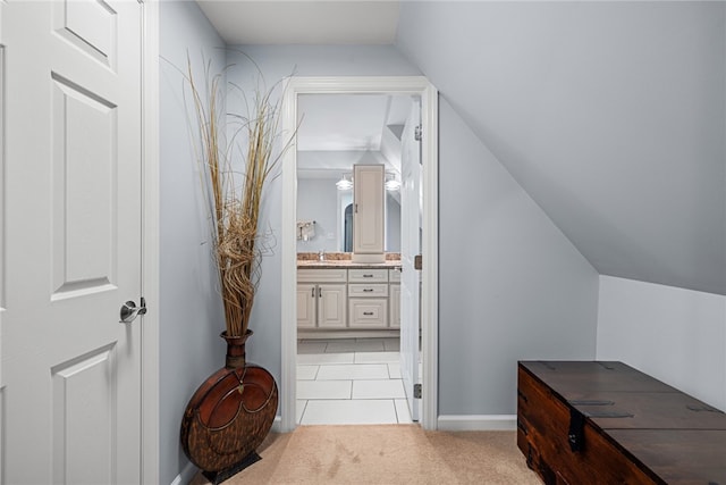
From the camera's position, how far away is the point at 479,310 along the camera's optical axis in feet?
7.55

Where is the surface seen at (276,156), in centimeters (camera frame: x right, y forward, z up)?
(-51, 232, 50)

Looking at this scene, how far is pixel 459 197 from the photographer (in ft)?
7.50

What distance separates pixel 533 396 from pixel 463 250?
839 millimetres

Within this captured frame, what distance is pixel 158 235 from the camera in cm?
157

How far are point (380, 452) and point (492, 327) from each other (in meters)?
0.93

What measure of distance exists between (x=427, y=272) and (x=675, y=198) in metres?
1.26

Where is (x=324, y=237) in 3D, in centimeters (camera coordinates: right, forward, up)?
(-48, 504, 6)

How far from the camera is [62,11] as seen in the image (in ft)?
3.59

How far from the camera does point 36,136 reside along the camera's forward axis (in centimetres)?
102

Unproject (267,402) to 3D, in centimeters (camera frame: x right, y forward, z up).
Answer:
(-50, 205, -83)

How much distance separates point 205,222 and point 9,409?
47.0 inches

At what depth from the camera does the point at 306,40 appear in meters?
2.28

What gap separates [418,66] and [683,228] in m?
1.57

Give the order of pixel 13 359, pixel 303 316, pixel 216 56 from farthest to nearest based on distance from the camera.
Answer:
pixel 303 316
pixel 216 56
pixel 13 359

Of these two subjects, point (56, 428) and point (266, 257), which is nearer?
point (56, 428)

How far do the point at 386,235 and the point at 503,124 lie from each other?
312 centimetres

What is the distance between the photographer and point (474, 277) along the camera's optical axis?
230 cm

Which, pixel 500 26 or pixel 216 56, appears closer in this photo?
pixel 500 26

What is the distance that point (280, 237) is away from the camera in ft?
7.64

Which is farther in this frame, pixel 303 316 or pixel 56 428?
pixel 303 316

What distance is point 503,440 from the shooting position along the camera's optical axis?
7.30 ft

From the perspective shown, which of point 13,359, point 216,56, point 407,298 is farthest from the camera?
point 407,298
